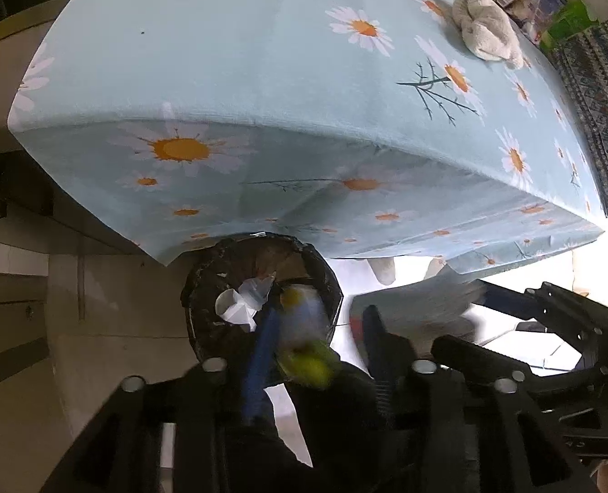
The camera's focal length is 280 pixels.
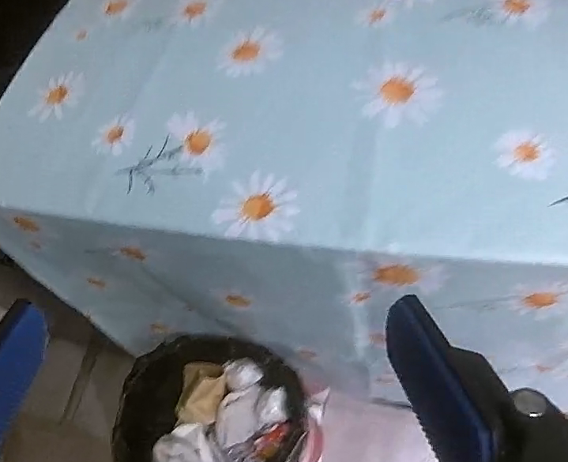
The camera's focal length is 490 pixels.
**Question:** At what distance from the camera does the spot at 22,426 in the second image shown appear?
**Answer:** 43.9 inches from the camera.

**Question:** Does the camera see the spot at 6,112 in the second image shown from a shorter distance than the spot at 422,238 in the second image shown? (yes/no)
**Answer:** no

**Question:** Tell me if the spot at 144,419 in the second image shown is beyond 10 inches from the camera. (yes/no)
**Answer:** yes

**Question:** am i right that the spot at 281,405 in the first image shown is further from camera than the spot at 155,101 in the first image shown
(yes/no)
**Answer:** yes

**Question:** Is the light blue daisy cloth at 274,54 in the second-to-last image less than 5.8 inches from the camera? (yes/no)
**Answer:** yes

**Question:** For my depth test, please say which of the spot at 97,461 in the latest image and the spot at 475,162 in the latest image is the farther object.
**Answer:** It would be the spot at 97,461 in the latest image.

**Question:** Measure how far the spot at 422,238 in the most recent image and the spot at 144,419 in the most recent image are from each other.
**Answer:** The distance is about 19.7 inches.

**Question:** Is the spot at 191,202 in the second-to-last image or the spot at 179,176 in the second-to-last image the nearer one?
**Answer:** The closer one is the spot at 179,176 in the second-to-last image.

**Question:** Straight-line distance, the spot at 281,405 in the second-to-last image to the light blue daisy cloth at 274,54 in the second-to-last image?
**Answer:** ~41.5 inches

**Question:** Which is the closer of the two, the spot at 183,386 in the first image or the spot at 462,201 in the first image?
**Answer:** Closer: the spot at 183,386 in the first image

